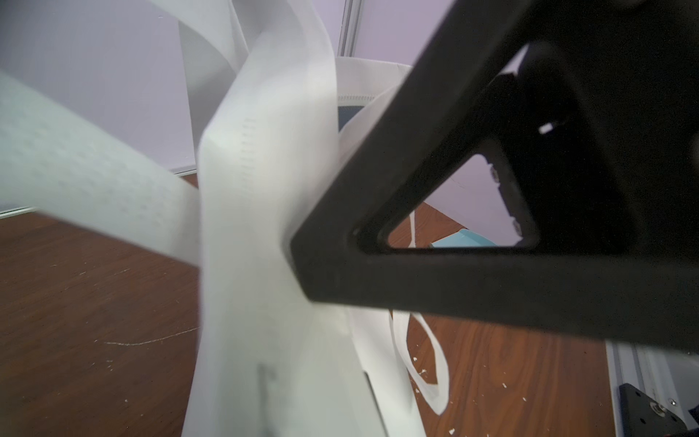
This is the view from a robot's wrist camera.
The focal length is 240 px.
Query: What's the depth of the spot at <448, 381> in this frame?
a. 1294 mm
b. 785 mm
c. 477 mm
d. 289 mm
Result: d.
Query: what is distance of the spot at <167, 333> to the camera
a. 551 mm
b. 254 mm
Result: b.
Query: How much farther from the viewer is the spot at <538, 393> than the spot at <359, 369>?
a. 120 mm
b. 63 mm
c. 229 mm
Result: c.
Query: How far back from the lens is the spot at <151, 116>?
a. 613 mm
b. 1461 mm
c. 397 mm
d. 946 mm
Result: c.
Query: Would the spot at <81, 28> be more than 200 mm from the camera in this shot?
a. No
b. Yes
Result: b.
Query: What distance separates the spot at <505, 409> from the camera?
a. 280 mm
b. 457 mm
c. 747 mm
d. 1219 mm
Result: a.
Query: What's the spatial distance between the spot at <151, 116> and the spot at <81, 28>?
a. 80 mm
b. 113 mm
c. 159 mm
Result: b.
